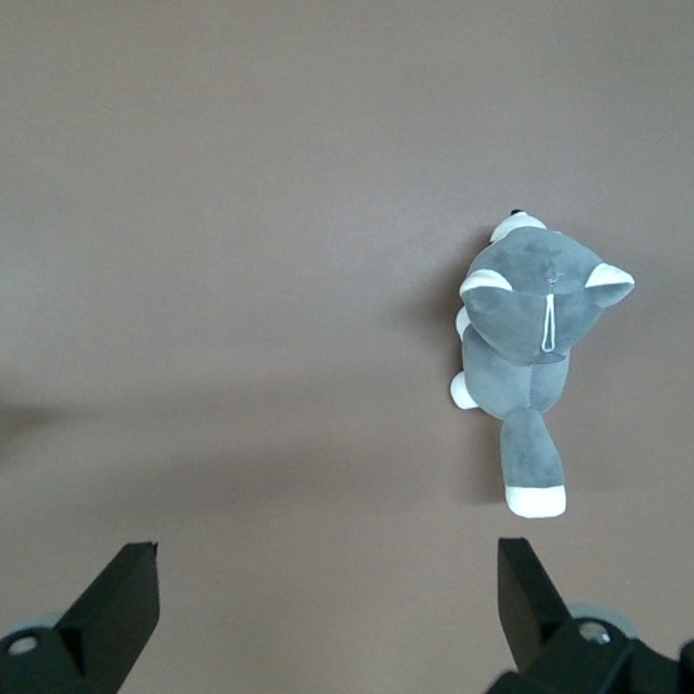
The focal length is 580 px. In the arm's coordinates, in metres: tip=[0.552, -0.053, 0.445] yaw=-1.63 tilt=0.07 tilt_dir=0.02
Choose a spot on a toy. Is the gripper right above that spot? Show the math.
Toy: at (536, 290)
Spot straight below the gripper: (354, 373)
Offset right in the picture ≈ 0.148 m
Offset up in the picture ≈ 0.081 m
Picture right, in the arm's axes = (cos(yaw), sin(yaw)) = (cos(-1.63), sin(-1.63)) = (-0.059, -0.998)
Picture up, in the arm's axes = (-sin(yaw), cos(yaw)) = (0.998, -0.059)
Move = offset right * picture right + offset up * picture up = 0.148 * (-0.059, -0.998) + 0.081 * (0.998, -0.059) = (0.072, -0.152) m
Goal = tip + move = (0.552, -0.053) + (0.072, -0.152) = (0.624, -0.205) m
Length of the move = sqrt(0.072^2 + (-0.152)^2) = 0.168 m
Lined up (within 0.02 m)? 0.168 >= 0.02, so no
